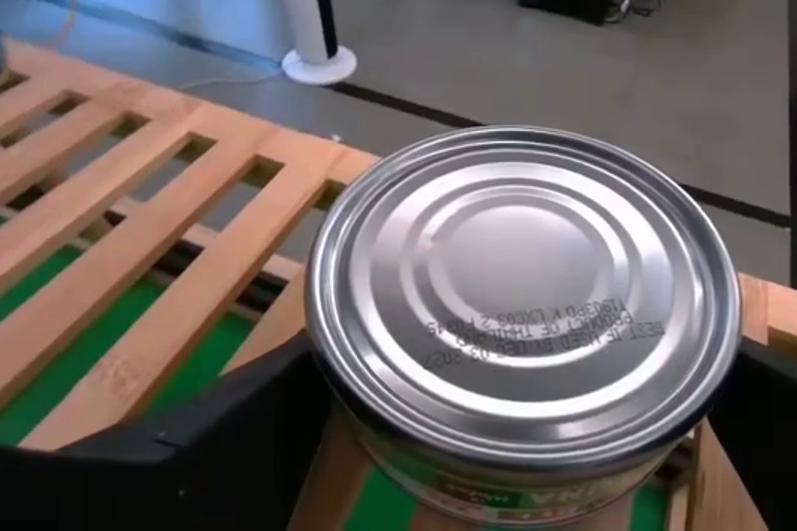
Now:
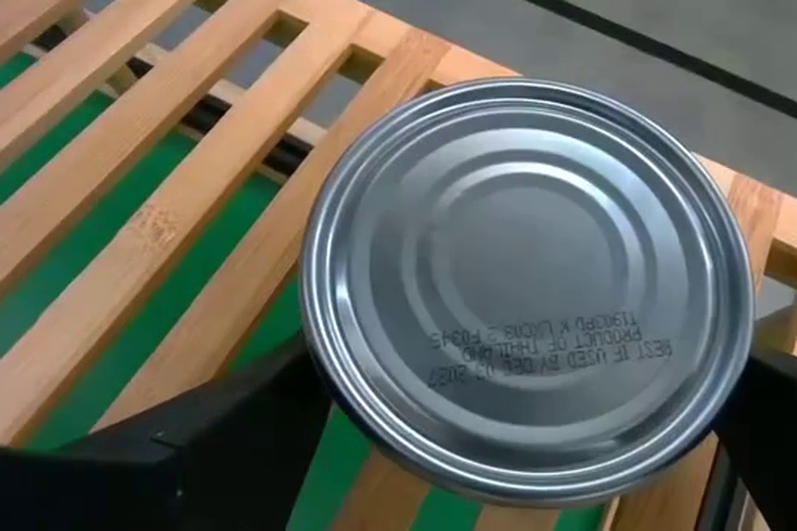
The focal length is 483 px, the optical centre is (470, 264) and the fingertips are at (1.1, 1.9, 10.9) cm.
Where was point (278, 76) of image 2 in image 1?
[255, 214]
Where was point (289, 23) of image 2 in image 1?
[266, 165]
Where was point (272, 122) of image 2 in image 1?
[248, 257]
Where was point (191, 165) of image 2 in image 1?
[161, 307]
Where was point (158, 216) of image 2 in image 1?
[121, 365]
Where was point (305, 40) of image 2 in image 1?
[282, 179]
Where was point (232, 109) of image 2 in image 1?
[206, 250]
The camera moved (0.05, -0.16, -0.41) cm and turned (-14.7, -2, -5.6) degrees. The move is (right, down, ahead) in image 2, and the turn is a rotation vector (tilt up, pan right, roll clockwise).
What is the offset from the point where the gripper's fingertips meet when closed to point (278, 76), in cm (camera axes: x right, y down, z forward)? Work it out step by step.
Match in image 1: (255, 214)
Lens distortion: small, but the point shifts too little to triangulate reliably
Estimated depth ≈ 12.1 cm
Right of the camera = (x − centre x) × depth ÷ focal length = (278 − 470) × 12.1 ÷ 483 = -4.8 cm
Down from the camera = (y − centre y) × depth ÷ focal length = (76 − 264) × 12.1 ÷ 483 = -4.7 cm
From the fingertips = (right, down, depth) − fingertips = (-4.8, -4.7, 12.1) − (1.1, 1.9, 10.9) = (-5.9, -6.6, 1.2) cm
Would closing now pinch that exact spot? no
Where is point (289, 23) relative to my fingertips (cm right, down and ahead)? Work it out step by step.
Match in image 1: (266, 165)
Lens distortion: small, but the point shifts too little to triangulate reliably
Estimated depth ≈ 13.2 cm
Right of the camera = (x − centre x) × depth ÷ focal length = (289 − 470) × 13.2 ÷ 483 = -4.9 cm
Down from the camera = (y − centre y) × depth ÷ focal length = (23 − 264) × 13.2 ÷ 483 = -6.6 cm
From the fingertips = (right, down, depth) − fingertips = (-4.9, -6.6, 13.2) − (1.1, 1.9, 10.9) = (-6.0, -8.5, 2.3) cm
Would closing now pinch that exact spot? no
